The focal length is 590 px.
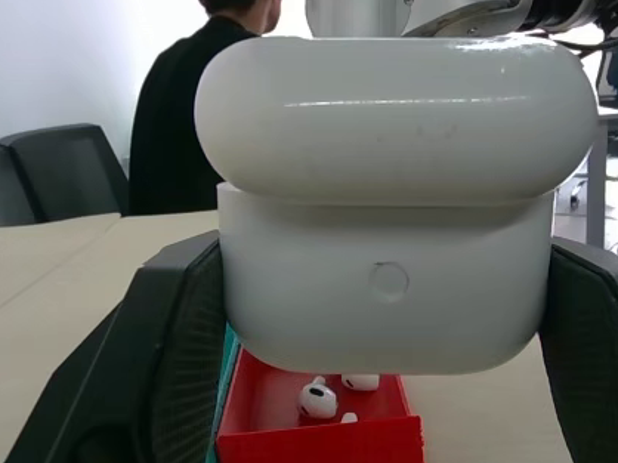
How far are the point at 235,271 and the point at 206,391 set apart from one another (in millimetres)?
18

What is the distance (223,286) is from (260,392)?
0.779 ft

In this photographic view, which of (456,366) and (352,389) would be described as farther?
(352,389)

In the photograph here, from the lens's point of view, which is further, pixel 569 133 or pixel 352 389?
pixel 352 389

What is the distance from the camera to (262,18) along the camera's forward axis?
1007 mm

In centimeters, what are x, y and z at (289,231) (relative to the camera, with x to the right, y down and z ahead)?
(-0.3, 0.0, 8.6)

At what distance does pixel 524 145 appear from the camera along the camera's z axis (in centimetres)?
7.3

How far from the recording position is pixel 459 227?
83 millimetres

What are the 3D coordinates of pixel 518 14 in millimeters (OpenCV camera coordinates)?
(114, -119, 308)

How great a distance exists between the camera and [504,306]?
0.275ft

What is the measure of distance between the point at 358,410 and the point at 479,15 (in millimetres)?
216

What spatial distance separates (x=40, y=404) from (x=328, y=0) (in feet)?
0.885

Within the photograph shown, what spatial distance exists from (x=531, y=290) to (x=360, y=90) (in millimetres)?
38

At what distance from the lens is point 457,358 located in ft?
0.286

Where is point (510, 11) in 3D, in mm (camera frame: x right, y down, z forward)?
(109, -119, 305)

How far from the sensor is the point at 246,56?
80mm

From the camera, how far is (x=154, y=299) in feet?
0.247

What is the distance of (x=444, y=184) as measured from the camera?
0.250ft

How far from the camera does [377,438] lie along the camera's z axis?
223 mm

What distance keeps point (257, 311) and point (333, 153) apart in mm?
28

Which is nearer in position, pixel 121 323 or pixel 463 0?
pixel 121 323
